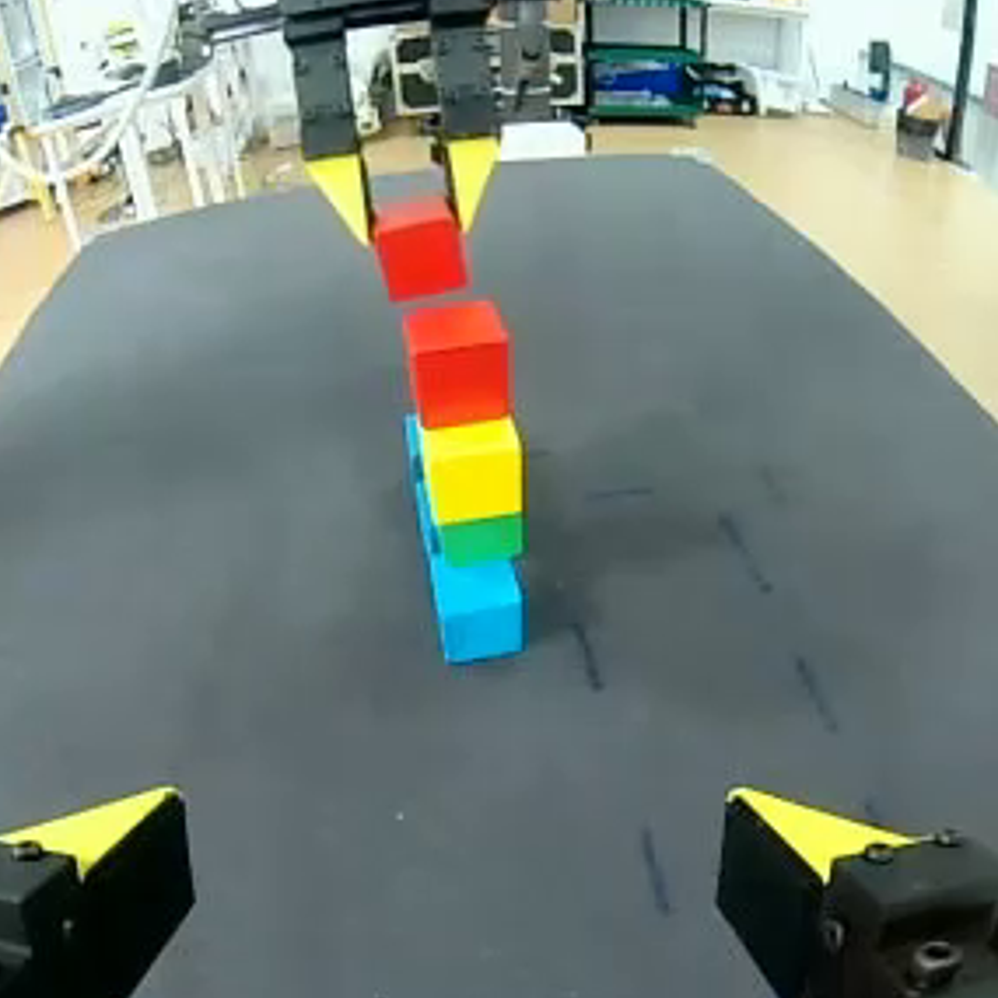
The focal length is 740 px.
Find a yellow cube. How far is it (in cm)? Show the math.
Location: (470, 460)
Edges: (467, 426), (482, 520)
Apparent size = √((482 − 467)² + (520 − 426)²) = 95 px
Physical size ≈ 3.2 cm
Distance from the camera = focal length × physical size ÷ apparent size = 740 × 3.2 ÷ 95 = 24.9 cm
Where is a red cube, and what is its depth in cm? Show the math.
Location: (453, 341)
Edges: (450, 304), (467, 422)
Apparent size = √((467 − 450)² + (422 − 304)²) = 119 px
Physical size ≈ 3.9 cm
Distance from the camera = focal length × physical size ÷ apparent size = 740 × 3.9 ÷ 119 = 24.3 cm
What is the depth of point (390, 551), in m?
0.326
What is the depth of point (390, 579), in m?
0.314
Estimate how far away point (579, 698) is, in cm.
26.9
